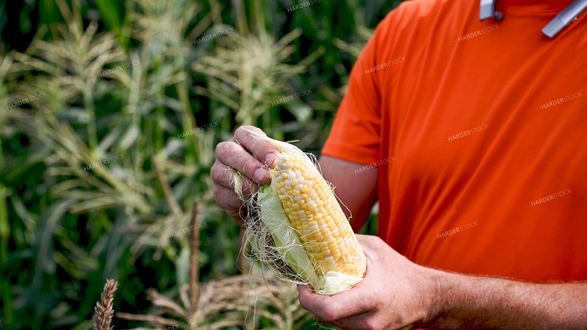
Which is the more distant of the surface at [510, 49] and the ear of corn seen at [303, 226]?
The surface at [510, 49]

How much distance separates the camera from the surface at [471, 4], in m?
0.730 metres

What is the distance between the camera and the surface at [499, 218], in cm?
66.2 centimetres

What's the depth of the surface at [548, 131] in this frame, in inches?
25.2 inches

